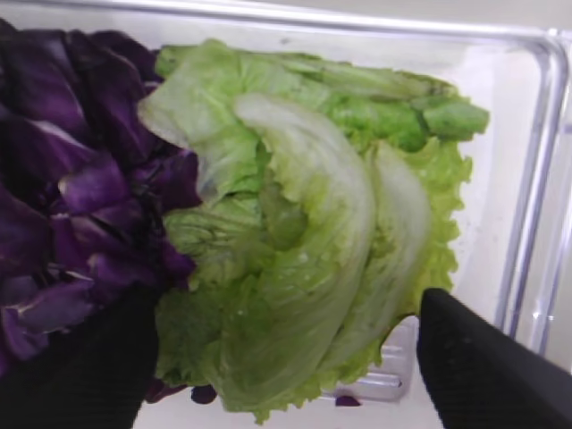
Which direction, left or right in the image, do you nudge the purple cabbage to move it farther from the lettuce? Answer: left
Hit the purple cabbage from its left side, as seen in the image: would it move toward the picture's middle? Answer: yes
